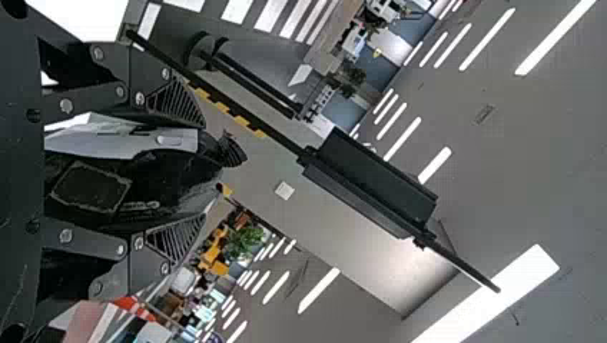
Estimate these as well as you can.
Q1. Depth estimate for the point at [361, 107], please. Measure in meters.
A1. The point at [361, 107] sits about 13.27 m away.

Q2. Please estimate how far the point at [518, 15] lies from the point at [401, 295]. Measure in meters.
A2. Roughly 5.05 m.

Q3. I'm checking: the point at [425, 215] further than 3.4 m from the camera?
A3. nope

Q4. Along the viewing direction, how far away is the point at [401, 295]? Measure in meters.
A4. About 2.62 m from the camera.

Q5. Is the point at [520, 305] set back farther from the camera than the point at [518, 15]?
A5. nope

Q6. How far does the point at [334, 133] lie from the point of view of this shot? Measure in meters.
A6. The camera is 1.67 m from the point at [334, 133].

